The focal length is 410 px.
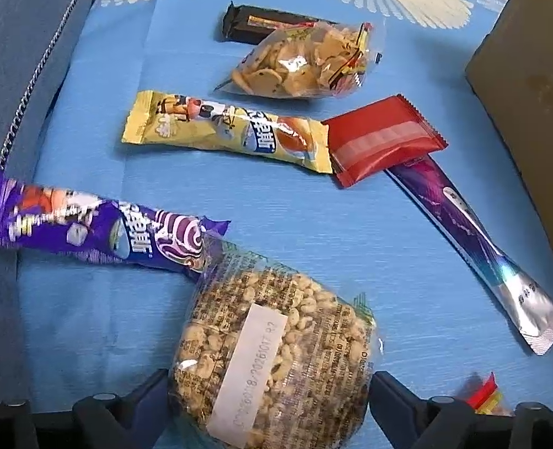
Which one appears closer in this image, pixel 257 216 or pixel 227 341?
pixel 227 341

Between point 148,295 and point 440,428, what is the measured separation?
0.143 m

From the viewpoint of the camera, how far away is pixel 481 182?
27.0 cm

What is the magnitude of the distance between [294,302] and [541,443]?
9.9cm

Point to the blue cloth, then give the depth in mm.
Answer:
(343, 242), 218 mm

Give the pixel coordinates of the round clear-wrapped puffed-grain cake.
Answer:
(274, 366)

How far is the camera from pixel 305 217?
8.74 inches

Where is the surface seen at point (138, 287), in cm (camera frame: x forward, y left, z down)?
(18.3, 6.5, 2.9)

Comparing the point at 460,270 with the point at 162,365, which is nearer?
the point at 162,365

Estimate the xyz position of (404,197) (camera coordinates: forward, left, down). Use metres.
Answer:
(0.245, -0.079, -0.018)

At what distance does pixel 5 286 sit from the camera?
0.158 meters

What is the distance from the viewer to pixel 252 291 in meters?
0.150

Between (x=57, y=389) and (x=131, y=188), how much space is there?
0.114 m

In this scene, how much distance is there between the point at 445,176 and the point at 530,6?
17.7cm

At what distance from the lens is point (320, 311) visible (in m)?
0.150

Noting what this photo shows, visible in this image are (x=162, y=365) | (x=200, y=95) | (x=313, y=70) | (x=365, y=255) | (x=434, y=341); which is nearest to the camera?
(x=162, y=365)

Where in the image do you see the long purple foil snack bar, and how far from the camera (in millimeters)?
[95, 231], 161 millimeters

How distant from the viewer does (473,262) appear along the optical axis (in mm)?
221

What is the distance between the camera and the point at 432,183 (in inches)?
9.45

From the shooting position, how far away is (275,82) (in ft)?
0.813
